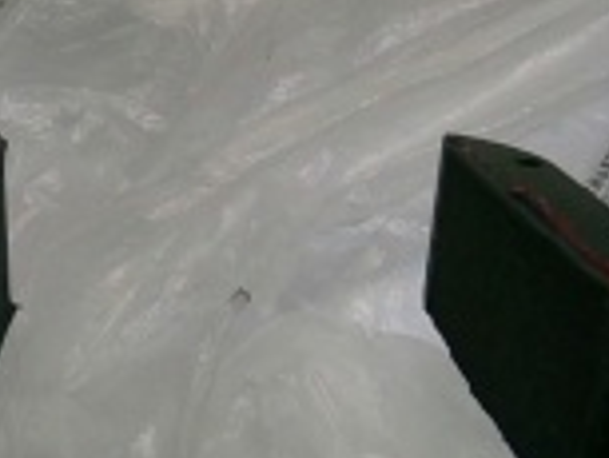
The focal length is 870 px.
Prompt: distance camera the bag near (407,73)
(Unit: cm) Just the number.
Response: 18.2

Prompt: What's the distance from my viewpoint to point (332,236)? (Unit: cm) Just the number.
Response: 18.6

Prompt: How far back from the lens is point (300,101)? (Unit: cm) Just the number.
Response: 16.9

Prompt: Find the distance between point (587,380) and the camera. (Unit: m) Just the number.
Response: 0.080

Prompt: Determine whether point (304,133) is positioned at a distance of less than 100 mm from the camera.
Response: No

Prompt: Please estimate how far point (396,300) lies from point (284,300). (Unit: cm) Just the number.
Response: 2.6

